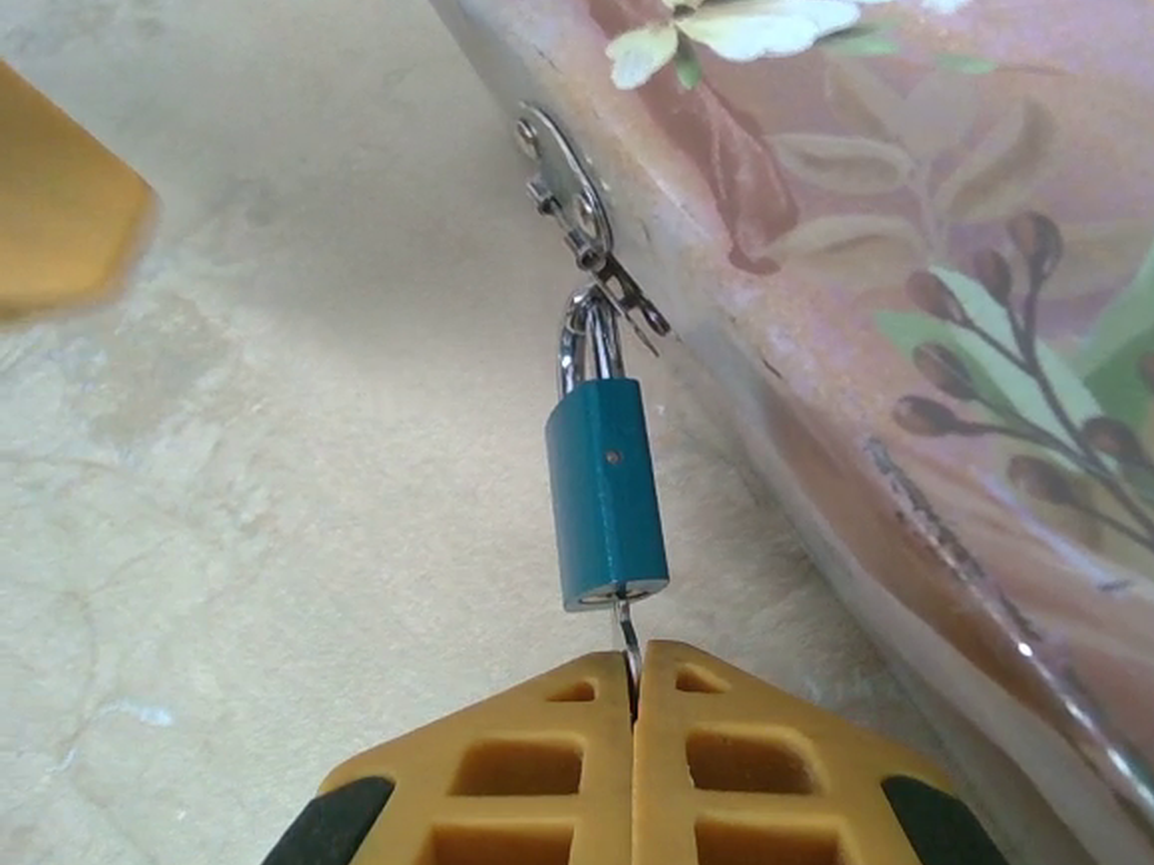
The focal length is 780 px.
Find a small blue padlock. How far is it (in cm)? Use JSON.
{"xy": [612, 563], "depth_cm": 8.4}
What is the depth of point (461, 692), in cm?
13.7
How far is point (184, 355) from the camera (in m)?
0.199
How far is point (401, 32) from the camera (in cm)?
24.0
